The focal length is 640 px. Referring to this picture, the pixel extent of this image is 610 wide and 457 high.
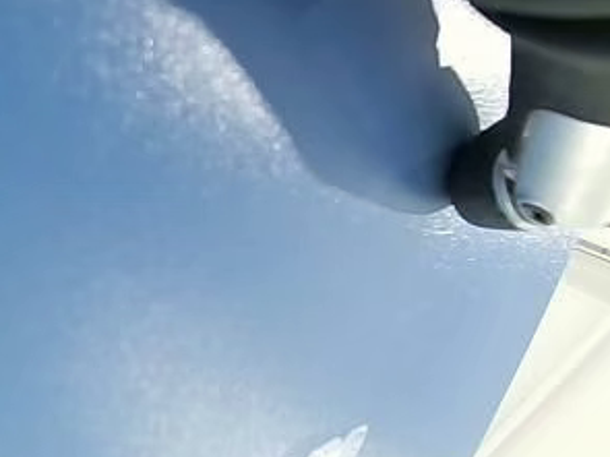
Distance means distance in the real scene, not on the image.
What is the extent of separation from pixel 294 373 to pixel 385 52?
0.058 metres

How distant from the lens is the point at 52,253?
0.073 metres

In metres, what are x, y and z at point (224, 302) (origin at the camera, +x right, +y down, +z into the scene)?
(-0.012, 0.011, 0.099)

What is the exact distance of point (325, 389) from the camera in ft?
0.426

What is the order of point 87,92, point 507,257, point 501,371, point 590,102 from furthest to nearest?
point 501,371
point 507,257
point 590,102
point 87,92

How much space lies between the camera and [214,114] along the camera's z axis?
0.266 ft

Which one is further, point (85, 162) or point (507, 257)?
point (507, 257)

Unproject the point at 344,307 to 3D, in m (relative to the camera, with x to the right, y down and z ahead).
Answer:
(0.007, 0.014, 0.122)

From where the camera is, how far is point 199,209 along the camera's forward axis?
87 mm

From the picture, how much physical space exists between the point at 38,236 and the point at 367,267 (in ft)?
0.217

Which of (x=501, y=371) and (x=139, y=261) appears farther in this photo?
(x=501, y=371)

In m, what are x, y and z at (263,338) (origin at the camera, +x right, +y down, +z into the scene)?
(-0.007, 0.018, 0.110)

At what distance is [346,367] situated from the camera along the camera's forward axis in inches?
5.17

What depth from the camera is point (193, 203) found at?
0.086m

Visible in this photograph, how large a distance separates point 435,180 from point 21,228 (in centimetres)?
7.9

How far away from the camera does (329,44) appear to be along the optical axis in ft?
0.296

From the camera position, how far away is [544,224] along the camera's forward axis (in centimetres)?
11.5

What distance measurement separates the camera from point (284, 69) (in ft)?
0.282

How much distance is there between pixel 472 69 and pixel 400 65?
20 mm

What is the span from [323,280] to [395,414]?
0.054 meters

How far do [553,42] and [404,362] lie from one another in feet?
0.292

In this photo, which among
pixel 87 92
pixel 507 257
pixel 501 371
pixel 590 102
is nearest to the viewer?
pixel 87 92

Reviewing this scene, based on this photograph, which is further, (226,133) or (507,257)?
(507,257)
